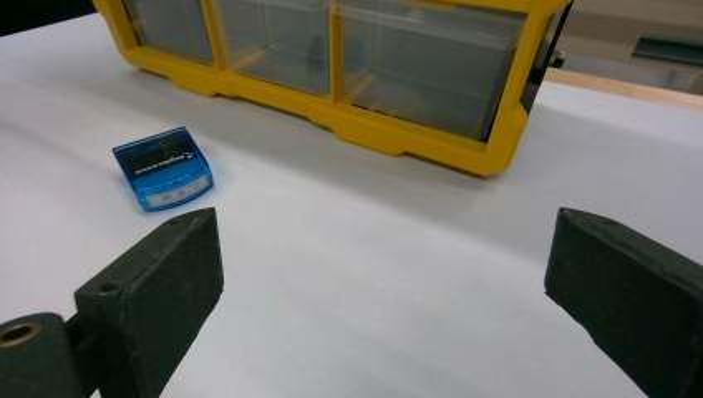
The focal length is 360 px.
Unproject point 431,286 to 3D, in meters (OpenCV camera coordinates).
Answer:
(0.042, 0.044, 0.185)

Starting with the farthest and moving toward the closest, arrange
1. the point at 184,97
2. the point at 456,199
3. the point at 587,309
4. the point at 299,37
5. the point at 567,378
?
the point at 184,97, the point at 299,37, the point at 456,199, the point at 567,378, the point at 587,309

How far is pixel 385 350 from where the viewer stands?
6.29 inches

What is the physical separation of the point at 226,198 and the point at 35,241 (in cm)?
10.9

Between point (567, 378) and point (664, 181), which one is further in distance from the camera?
point (664, 181)

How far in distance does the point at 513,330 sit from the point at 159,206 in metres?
0.213

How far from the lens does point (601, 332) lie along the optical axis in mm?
80

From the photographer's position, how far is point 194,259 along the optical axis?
0.263ft

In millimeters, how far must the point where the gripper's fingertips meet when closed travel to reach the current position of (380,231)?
103

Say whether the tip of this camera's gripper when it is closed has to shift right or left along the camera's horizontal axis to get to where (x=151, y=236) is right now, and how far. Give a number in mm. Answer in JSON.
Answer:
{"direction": "left", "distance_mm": 52}

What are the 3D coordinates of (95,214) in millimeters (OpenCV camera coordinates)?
(-161, 9, 226)

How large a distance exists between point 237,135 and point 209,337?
17.4cm

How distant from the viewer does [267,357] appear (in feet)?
0.518

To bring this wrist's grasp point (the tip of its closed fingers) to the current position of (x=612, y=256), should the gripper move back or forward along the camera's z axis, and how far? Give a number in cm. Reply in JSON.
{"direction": "back", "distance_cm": 3.7}

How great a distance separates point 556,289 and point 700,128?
0.330 m

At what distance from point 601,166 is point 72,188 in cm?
37.5

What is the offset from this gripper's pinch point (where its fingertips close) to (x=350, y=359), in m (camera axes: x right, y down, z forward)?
(-0.009, 0.061, 0.045)

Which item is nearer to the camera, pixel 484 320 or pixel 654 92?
pixel 484 320

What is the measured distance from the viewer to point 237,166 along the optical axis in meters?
0.262

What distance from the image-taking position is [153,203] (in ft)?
0.734

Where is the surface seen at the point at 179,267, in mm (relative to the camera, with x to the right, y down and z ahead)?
(-35, 14, 74)

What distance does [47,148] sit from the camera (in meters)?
0.280

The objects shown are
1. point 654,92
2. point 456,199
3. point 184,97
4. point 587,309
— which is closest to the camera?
point 587,309

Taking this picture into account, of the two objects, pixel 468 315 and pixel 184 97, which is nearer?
pixel 468 315

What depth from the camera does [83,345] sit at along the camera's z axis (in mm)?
57

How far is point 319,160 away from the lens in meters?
0.267

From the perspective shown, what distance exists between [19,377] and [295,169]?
21.5 cm
